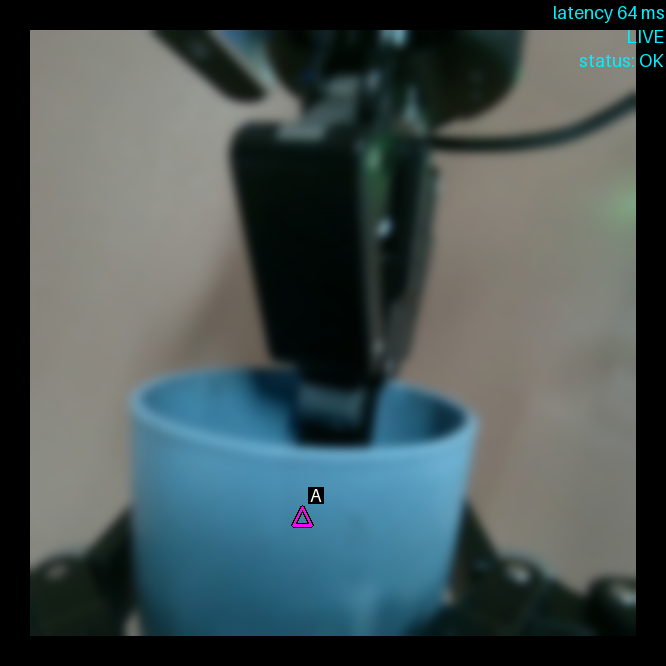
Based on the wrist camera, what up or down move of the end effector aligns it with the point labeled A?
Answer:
36 mm up
